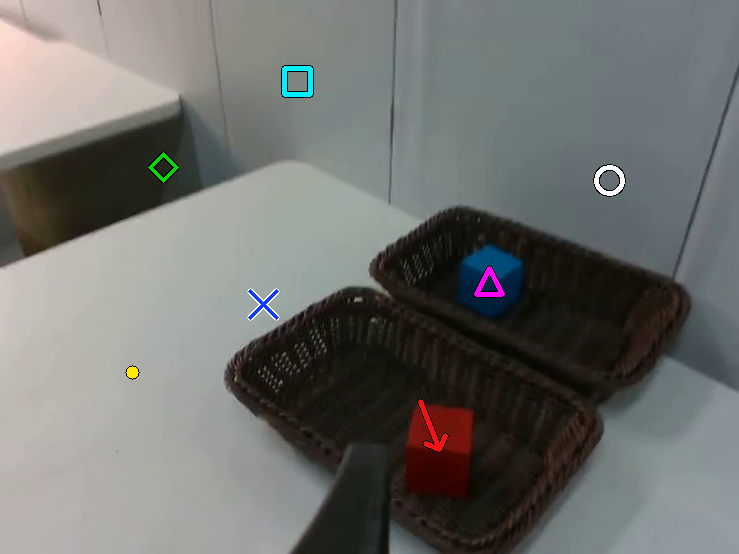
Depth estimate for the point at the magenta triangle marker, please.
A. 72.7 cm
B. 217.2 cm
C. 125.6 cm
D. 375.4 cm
A
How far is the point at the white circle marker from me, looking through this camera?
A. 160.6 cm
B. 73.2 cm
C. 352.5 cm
B
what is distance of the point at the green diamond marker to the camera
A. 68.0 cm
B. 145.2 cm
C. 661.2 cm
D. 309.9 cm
B
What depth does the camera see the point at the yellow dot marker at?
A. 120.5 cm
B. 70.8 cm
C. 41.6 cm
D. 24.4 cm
B
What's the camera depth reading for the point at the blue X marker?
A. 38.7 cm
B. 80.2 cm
B
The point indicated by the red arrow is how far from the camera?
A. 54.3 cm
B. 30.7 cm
A
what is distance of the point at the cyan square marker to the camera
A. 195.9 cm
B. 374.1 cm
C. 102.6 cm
C
